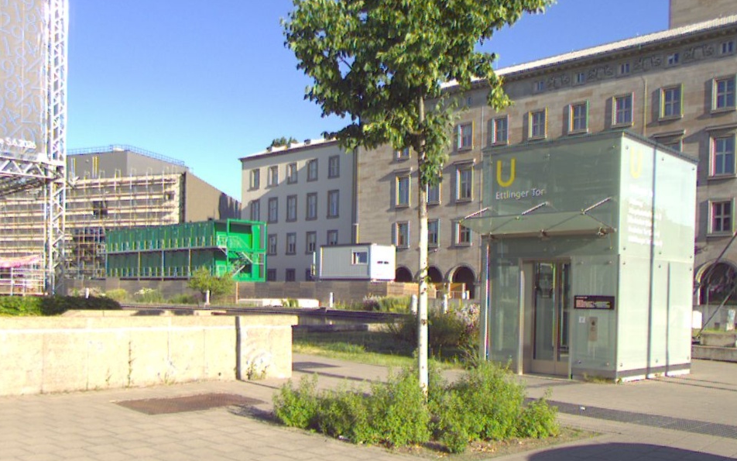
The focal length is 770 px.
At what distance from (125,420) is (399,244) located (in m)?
68.3

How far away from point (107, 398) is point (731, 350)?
1605cm

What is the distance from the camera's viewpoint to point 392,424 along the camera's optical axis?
715cm

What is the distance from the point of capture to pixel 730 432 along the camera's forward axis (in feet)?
27.9

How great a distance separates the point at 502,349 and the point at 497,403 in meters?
7.67

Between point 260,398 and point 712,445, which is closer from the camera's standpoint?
point 712,445

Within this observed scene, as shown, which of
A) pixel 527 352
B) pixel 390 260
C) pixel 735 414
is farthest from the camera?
pixel 390 260

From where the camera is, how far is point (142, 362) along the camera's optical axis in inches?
394

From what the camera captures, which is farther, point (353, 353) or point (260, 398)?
point (353, 353)

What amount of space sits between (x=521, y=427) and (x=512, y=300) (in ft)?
23.6

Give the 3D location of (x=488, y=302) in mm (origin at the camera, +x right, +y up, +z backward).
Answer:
(2321, -1379, -15348)

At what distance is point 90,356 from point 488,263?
332 inches

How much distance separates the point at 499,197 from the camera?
15.5m

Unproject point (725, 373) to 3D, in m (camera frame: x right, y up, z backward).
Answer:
(6.79, -2.68, -15.38)

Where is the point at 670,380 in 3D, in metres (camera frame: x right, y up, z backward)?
(5.25, -2.53, -13.91)

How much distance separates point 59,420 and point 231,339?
407 cm

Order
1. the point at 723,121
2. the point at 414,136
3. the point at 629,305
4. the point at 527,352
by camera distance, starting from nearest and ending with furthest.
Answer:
the point at 414,136 < the point at 629,305 < the point at 527,352 < the point at 723,121

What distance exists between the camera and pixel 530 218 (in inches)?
574

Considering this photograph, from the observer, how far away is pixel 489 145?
15684mm

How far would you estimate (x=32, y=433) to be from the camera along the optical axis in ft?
21.4

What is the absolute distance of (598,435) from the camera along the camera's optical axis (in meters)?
8.15

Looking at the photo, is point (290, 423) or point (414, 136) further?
point (414, 136)

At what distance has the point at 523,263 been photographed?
49.5ft
